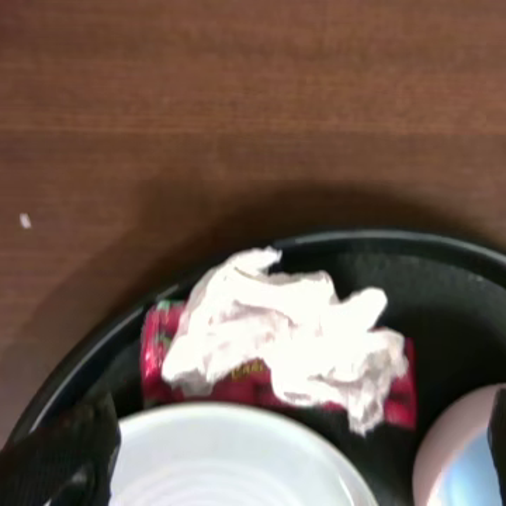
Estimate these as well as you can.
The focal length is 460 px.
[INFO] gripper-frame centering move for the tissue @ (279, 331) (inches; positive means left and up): 0.5, -2.0
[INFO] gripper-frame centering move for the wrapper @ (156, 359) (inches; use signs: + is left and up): 2.7, -2.5
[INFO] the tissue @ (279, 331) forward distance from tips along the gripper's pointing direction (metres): 0.099
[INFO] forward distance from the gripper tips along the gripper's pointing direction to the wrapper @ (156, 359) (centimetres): 9.6
